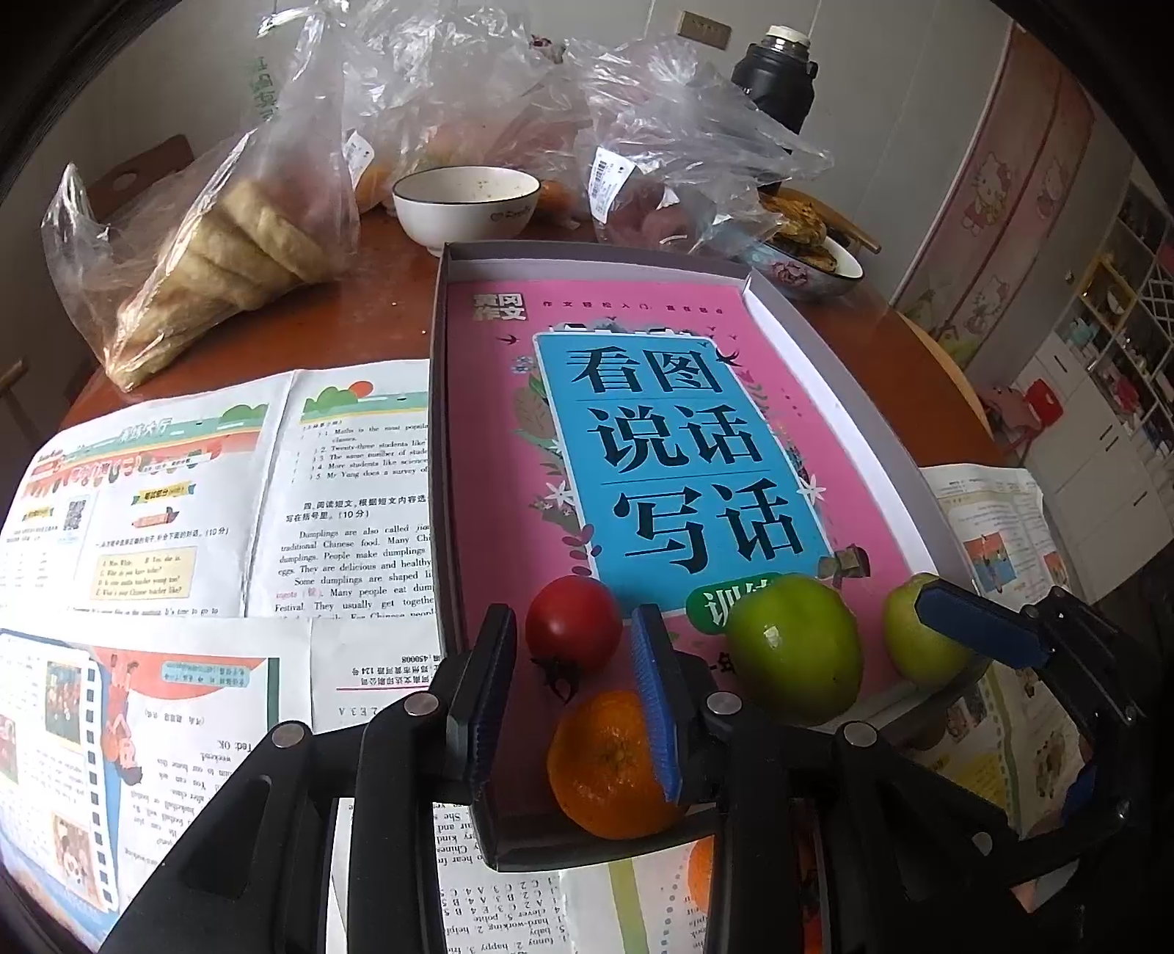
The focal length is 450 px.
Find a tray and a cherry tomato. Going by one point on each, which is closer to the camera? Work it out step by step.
Tray: pixel (797, 478), depth: about 20.8 cm
Cherry tomato: pixel (572, 621), depth: about 12.5 cm
Comparison: 12.5 < 20.8
Closer: cherry tomato
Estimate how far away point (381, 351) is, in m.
0.23
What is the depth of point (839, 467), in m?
0.22
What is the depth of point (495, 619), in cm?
11.0
